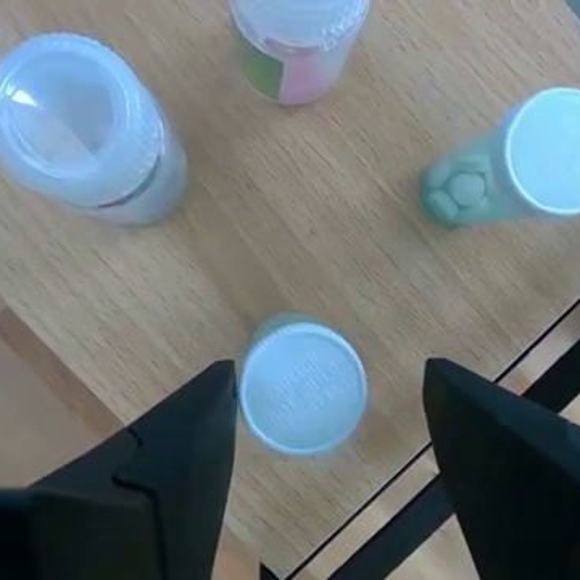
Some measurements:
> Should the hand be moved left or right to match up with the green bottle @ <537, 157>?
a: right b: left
a
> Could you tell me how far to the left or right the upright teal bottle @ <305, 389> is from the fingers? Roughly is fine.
left by 7 millimeters
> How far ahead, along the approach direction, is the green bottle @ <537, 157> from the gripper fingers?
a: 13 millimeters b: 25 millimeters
a
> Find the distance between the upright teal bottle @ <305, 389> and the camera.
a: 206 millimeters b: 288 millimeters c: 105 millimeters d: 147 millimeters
c
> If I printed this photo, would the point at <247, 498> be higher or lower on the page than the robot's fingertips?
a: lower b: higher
a
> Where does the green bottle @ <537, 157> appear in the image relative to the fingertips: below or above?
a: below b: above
b
